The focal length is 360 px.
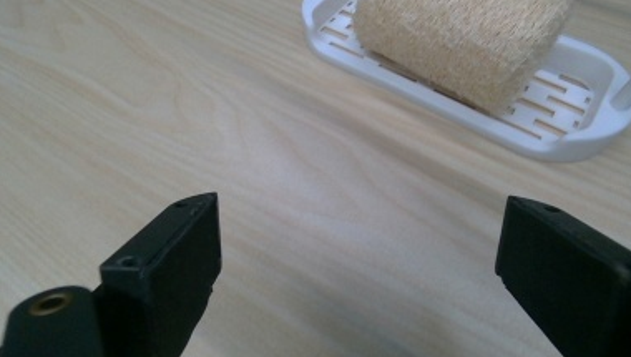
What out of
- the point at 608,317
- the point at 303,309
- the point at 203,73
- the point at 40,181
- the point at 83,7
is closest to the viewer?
the point at 608,317

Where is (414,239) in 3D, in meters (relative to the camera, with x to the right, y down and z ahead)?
(0.040, 0.025, 0.142)

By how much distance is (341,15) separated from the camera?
0.212 metres

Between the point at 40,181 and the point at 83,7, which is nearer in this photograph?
the point at 40,181

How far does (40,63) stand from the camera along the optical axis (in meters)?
0.208

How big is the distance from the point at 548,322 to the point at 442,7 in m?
0.120

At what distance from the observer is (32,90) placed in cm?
19.7

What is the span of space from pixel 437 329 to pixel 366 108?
104mm

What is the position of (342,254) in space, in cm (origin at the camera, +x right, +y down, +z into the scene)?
(1.1, 3.0, 14.1)

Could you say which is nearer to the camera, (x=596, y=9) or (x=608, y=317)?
(x=608, y=317)

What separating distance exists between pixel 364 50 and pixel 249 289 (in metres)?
0.136

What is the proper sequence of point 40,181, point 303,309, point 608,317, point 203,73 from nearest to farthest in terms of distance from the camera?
point 608,317 → point 303,309 → point 40,181 → point 203,73

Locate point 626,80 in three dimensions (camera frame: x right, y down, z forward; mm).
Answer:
(139, -44, 157)

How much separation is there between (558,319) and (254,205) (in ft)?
0.370

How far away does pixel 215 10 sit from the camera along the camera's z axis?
0.736 ft

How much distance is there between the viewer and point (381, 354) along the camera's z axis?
12.2cm

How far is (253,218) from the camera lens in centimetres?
15.1

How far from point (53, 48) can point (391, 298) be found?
23.2 centimetres

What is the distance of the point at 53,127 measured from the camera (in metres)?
0.183

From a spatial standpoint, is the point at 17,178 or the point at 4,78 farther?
the point at 4,78

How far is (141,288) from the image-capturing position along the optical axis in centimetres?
6.2

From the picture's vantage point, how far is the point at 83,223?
154 mm

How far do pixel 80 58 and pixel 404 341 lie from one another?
22.4 centimetres
